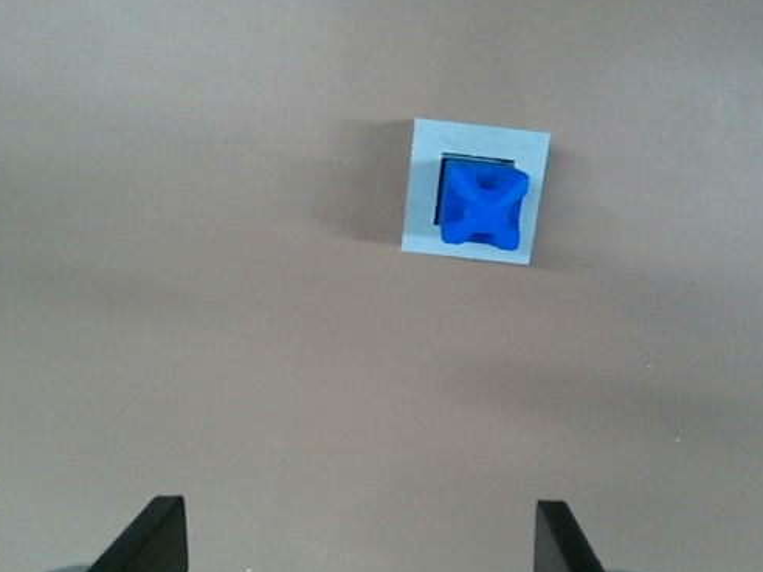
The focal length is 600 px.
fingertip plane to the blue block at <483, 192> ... 20.5 cm
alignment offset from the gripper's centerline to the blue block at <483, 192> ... 5.2 cm to the right; 8.6 cm up
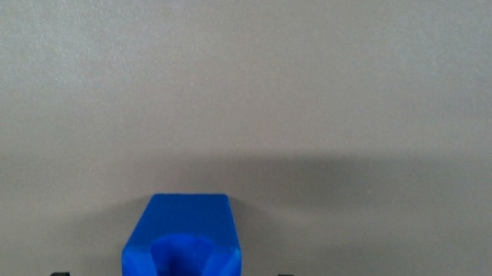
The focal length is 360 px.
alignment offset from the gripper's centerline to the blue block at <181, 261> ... 0.1 cm to the right; 1.1 cm up
